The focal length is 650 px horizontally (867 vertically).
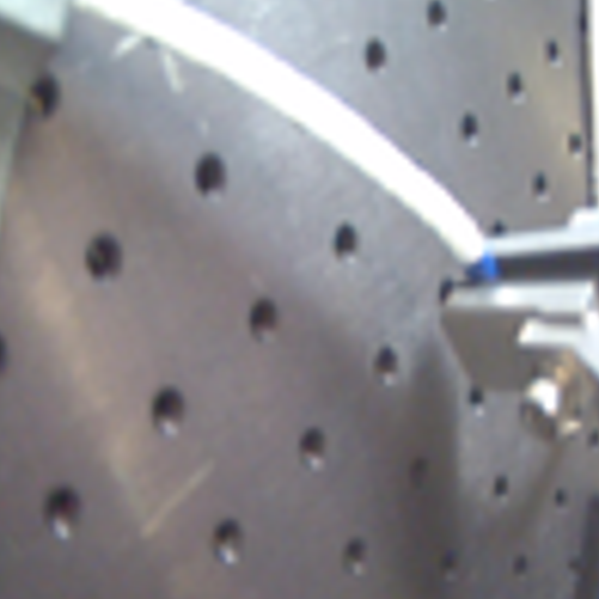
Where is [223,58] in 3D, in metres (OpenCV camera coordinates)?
(-0.013, -0.031, 0.105)

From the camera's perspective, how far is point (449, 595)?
0.554 feet

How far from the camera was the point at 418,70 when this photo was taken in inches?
6.26

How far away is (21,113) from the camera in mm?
104

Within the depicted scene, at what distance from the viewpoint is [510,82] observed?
0.610ft

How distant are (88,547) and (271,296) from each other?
2.12 inches

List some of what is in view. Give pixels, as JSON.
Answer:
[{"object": "cable", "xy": [308, 106]}]

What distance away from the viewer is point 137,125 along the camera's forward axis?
118 mm

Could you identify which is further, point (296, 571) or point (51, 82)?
point (296, 571)

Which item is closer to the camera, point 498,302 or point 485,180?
point 498,302

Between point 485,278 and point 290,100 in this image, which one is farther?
point 485,278

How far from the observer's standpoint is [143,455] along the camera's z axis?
120 millimetres

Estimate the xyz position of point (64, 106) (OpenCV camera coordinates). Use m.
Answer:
(-0.043, -0.026, 0.109)

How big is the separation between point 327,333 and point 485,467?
65mm

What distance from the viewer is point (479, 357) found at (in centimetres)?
13.3

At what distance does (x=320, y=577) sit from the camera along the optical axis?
144 mm

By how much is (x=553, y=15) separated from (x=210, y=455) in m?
0.15
